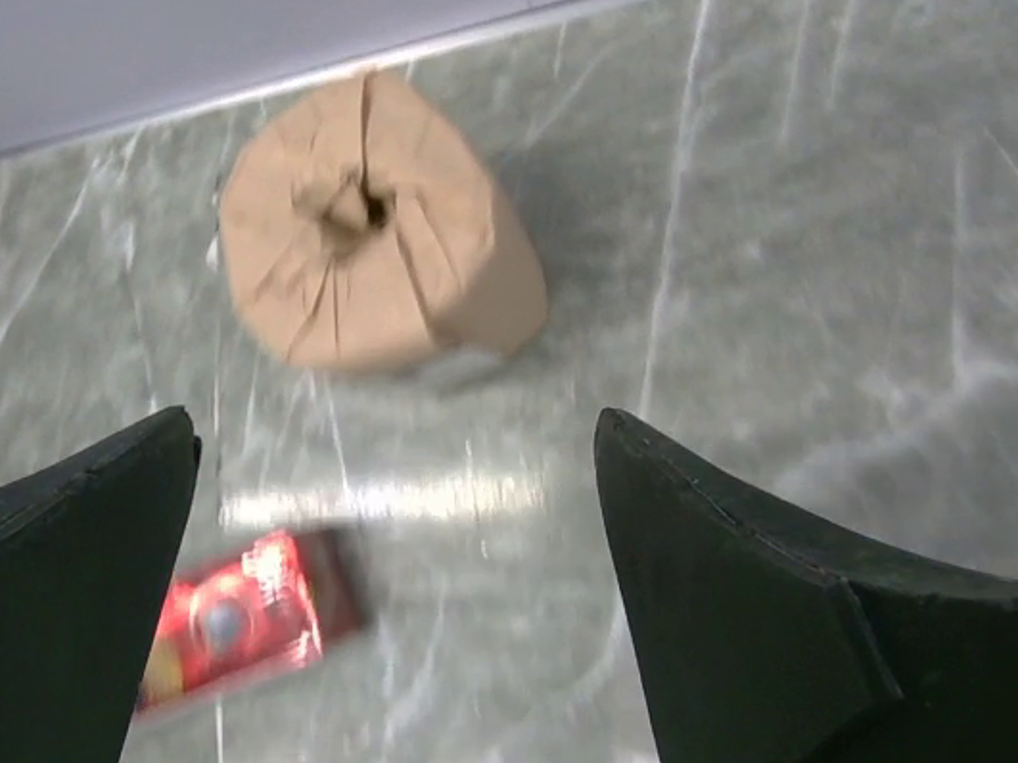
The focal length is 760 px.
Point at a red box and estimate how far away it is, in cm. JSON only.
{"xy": [257, 616], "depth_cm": 33.1}
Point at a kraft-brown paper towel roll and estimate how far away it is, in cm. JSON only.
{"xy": [380, 254], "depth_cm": 26.1}
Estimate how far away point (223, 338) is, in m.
0.411
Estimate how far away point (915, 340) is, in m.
0.302
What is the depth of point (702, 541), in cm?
9.2
